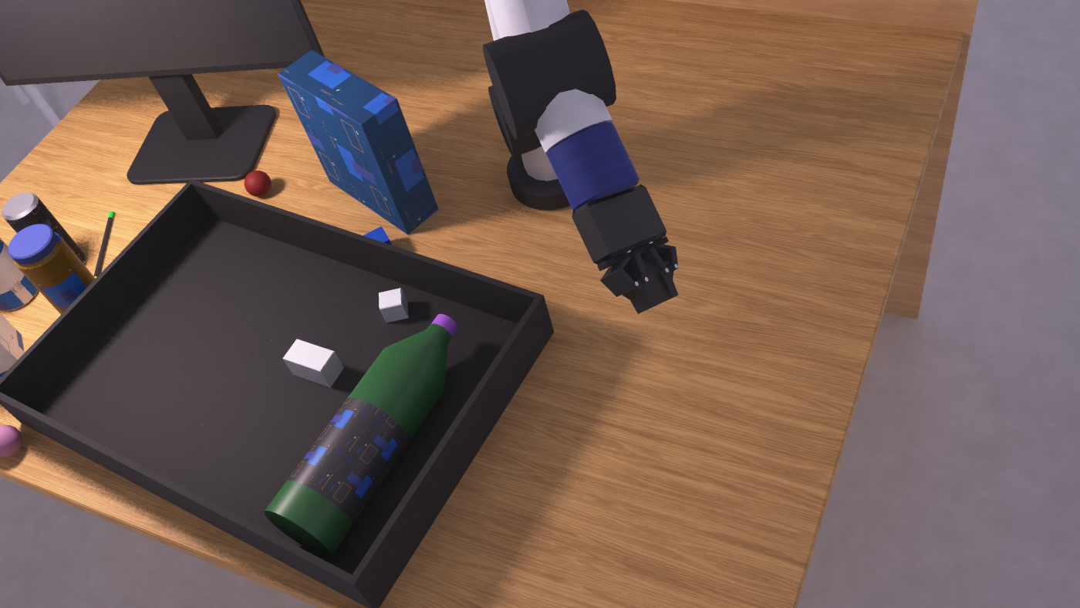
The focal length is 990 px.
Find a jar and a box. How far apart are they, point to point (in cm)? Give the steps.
Jar: at (49, 265), depth ~ 131.2 cm
Box: at (313, 363), depth ~ 123.8 cm
Offset across the image ~ 38.6 cm
Depth offset = 131.2 - 123.8 = 7.4 cm
Straight-line distance = sqrt(offset across the image**2 + depth offset**2) = sqrt(38.6**2 + 7.4**2) = 39.3 cm
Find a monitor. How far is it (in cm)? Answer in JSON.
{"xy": [156, 54], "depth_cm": 146.5}
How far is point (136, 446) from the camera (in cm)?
125.6
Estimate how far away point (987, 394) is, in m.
1.86
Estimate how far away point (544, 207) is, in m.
1.38
